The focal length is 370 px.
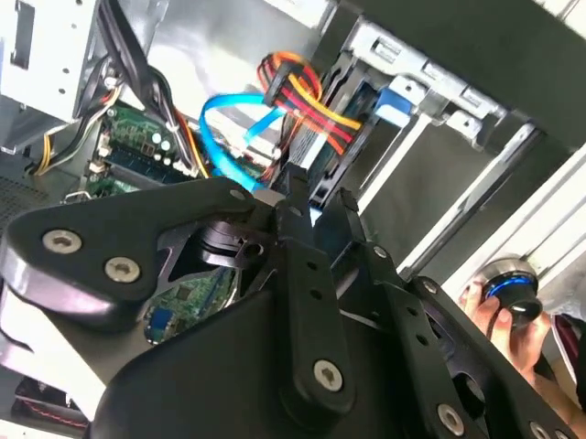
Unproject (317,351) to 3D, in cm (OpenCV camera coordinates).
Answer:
(0.5, 2.5, 6.6)

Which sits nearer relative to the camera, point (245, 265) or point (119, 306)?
point (119, 306)

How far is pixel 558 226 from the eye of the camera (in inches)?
16.00

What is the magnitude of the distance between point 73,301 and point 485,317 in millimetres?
448

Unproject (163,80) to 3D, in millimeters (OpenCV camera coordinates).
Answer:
(-90, -98, 256)

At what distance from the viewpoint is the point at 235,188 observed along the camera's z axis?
11.3 centimetres

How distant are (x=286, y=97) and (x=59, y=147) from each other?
0.264 meters

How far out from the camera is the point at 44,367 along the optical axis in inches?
2.65

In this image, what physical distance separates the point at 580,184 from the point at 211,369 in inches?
17.84

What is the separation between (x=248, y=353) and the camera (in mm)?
68

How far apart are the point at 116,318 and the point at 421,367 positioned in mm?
60

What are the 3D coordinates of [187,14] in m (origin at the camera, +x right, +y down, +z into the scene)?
(-0.084, -0.166, 0.292)

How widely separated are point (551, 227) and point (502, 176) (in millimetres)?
298

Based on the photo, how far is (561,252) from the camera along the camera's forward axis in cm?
42.5

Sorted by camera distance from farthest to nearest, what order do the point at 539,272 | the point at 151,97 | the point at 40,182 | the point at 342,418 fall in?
the point at 539,272
the point at 40,182
the point at 151,97
the point at 342,418

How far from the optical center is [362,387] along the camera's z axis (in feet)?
0.236

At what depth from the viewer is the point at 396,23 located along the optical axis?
140 millimetres

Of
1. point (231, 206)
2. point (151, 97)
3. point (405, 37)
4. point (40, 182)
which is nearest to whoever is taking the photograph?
point (231, 206)

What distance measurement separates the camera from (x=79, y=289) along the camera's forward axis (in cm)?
6.1

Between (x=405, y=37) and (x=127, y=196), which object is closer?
(x=127, y=196)

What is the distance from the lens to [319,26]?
147 mm

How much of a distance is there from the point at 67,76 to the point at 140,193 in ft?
0.372

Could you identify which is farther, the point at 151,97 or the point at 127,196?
the point at 151,97
